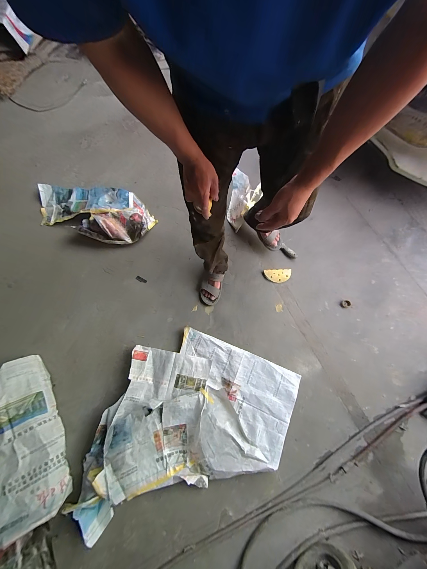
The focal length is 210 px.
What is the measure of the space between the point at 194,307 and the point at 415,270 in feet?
3.711

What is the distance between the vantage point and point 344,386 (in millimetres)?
909

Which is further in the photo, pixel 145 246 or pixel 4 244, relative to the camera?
pixel 4 244

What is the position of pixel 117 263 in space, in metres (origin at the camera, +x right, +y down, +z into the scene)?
(-0.488, -0.106, 1.059)

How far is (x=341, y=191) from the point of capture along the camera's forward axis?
1.202m

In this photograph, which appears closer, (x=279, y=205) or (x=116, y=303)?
(x=279, y=205)

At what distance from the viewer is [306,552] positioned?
71.5 centimetres

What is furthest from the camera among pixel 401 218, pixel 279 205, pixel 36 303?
pixel 36 303

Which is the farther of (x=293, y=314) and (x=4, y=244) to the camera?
(x=4, y=244)

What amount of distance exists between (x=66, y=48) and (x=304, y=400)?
2.892 meters

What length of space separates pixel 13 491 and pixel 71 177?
4.686 ft

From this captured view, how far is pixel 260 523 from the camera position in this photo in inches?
29.75

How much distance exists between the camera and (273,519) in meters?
0.757

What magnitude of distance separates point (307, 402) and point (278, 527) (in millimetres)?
431

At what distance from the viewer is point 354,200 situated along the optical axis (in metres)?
1.196

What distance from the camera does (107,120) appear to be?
1.415 m

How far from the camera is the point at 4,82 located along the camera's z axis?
1.507 metres

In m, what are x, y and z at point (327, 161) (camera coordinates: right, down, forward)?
(0.200, -0.217, 0.368)

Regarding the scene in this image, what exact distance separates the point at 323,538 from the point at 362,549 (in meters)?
0.142

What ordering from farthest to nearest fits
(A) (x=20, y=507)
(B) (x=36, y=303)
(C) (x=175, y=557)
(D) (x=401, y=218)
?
(B) (x=36, y=303), (D) (x=401, y=218), (C) (x=175, y=557), (A) (x=20, y=507)

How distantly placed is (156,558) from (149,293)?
3.122 feet

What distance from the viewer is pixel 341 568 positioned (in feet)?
2.108

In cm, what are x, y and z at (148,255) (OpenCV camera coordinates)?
(-33.5, -15.1, 107.4)
